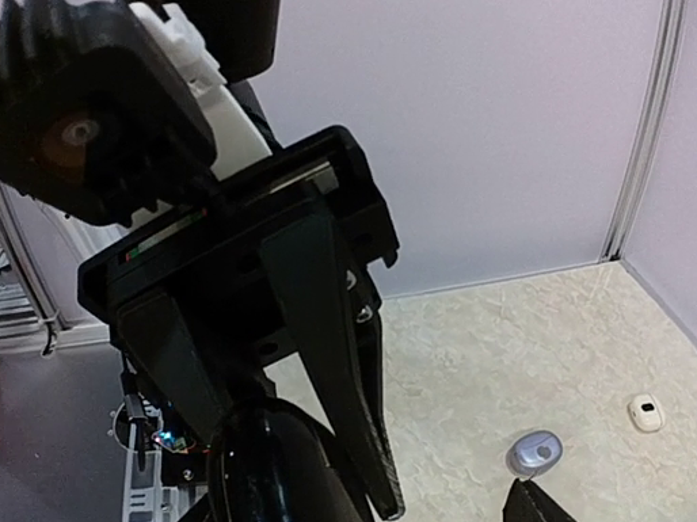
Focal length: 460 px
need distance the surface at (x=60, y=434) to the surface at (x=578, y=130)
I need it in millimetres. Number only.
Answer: 878
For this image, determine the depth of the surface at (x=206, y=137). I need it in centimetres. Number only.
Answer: 9
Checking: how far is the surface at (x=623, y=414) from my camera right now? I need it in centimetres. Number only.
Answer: 50
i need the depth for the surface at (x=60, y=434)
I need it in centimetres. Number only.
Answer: 50
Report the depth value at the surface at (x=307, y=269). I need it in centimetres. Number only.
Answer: 11
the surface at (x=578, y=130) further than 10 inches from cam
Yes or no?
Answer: yes
